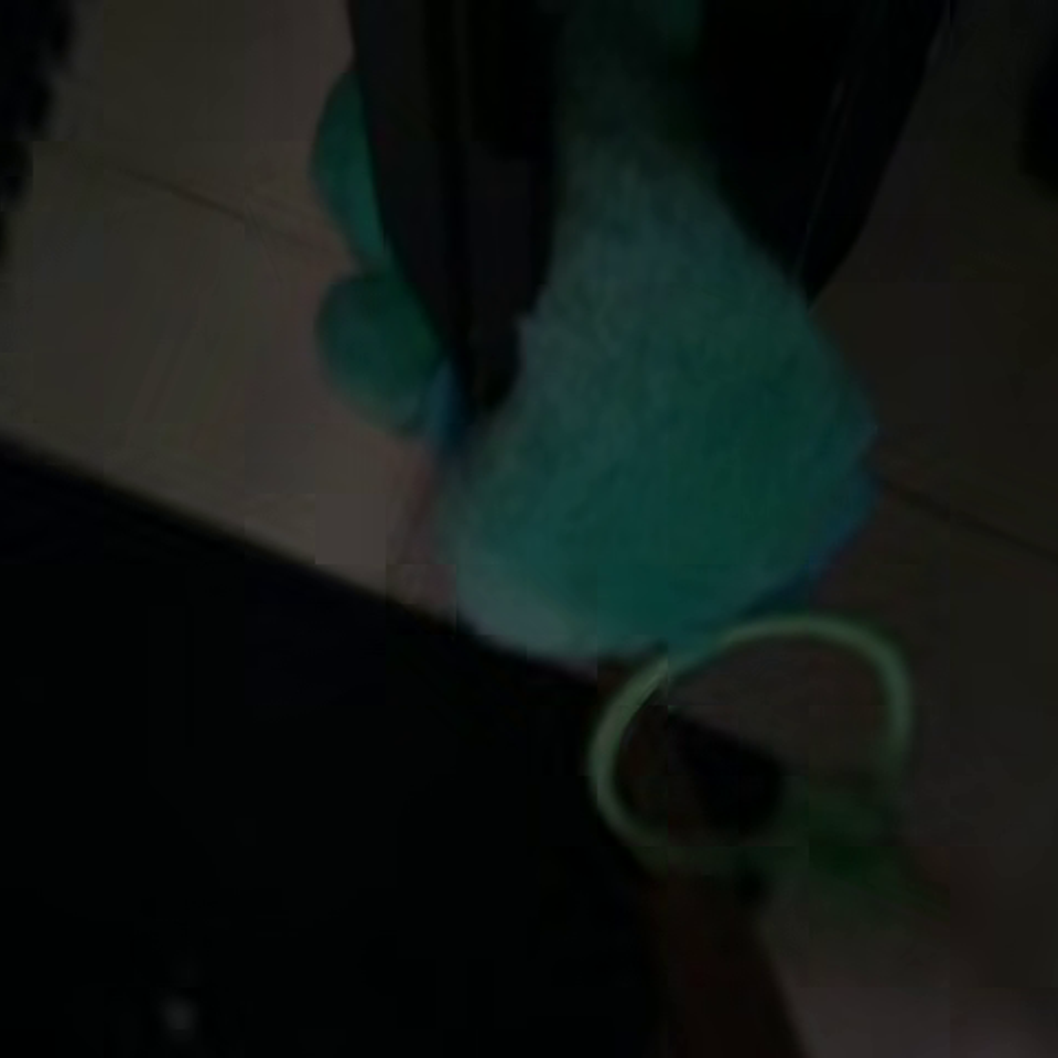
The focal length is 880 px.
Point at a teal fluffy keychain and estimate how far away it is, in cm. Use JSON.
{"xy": [662, 486], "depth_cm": 8.1}
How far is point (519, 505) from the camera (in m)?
0.086
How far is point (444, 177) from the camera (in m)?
0.070
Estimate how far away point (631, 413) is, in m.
0.076
